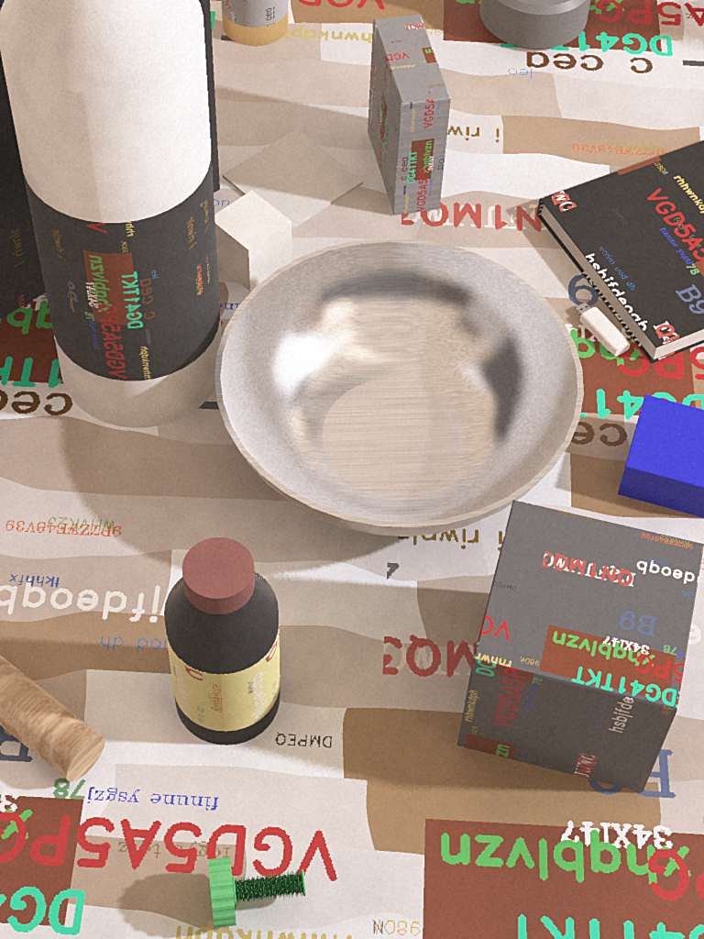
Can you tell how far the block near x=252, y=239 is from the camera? The distance from the camera to the block near x=252, y=239 comes out to 35.1 inches.
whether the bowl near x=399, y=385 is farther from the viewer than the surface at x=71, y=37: yes
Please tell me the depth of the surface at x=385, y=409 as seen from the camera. The surface at x=385, y=409 is at a depth of 34.0 inches.
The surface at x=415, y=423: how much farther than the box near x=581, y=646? Measured from the camera, the surface at x=415, y=423 sits behind the box near x=581, y=646 by 6.6 inches.
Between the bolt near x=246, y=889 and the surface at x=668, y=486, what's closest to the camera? Measured from the camera, the closer of the bolt near x=246, y=889 and the surface at x=668, y=486 is the bolt near x=246, y=889.
